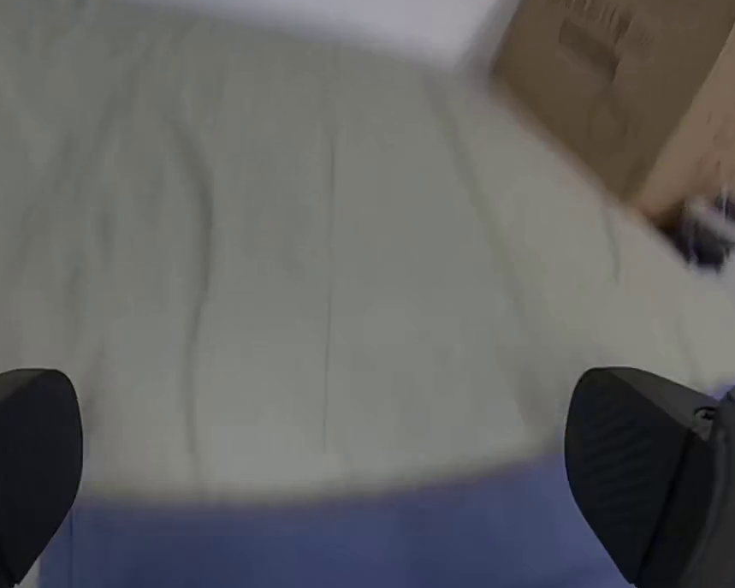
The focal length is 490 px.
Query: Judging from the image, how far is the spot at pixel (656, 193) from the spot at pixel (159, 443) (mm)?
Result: roughly 932 mm
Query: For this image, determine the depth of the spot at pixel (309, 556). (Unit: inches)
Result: roughly 11.3 in
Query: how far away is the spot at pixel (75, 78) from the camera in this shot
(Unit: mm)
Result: roughly 502 mm
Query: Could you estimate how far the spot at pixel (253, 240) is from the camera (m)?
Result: roughly 0.452 m
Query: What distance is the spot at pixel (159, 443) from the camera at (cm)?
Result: roughly 29.6 cm
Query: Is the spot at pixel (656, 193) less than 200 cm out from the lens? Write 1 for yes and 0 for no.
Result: 1
